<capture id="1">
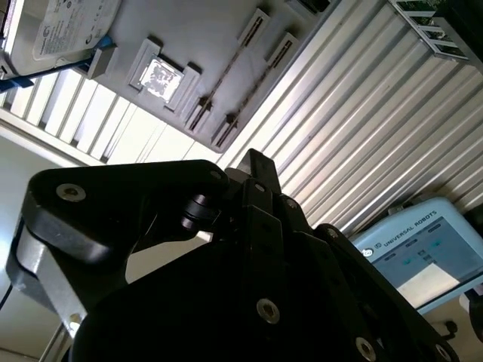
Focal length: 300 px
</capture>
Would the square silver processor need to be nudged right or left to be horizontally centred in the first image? right
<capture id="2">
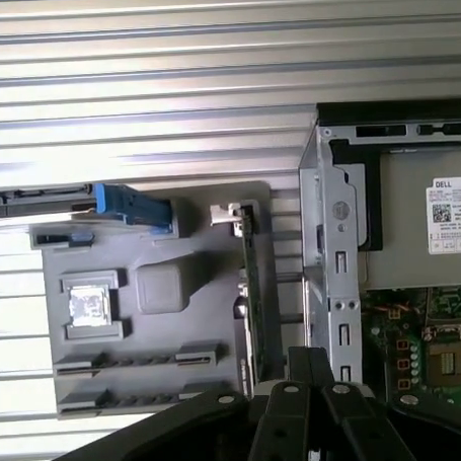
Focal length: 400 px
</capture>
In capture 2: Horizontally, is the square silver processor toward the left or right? left
